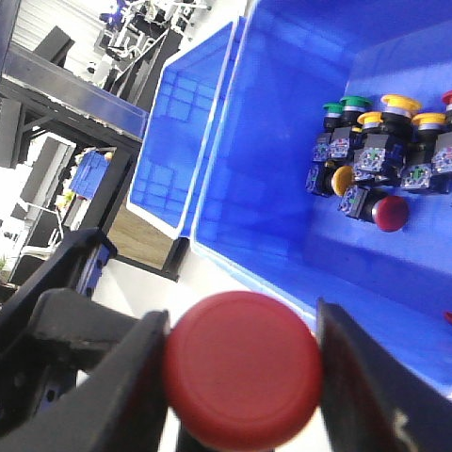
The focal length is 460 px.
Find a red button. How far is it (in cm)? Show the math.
Position in the image: (391, 217)
Edge pixels: (391, 196), (391, 231)
Size in the image = 231 - 196 = 35 px
Actual size ≈ 3.5 cm
Depth = focal length × actual size / size in the image = 460 × 3.5 / 35 = 46.0 cm
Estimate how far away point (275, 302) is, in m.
0.118
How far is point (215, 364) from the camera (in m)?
0.106
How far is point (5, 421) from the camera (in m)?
0.163
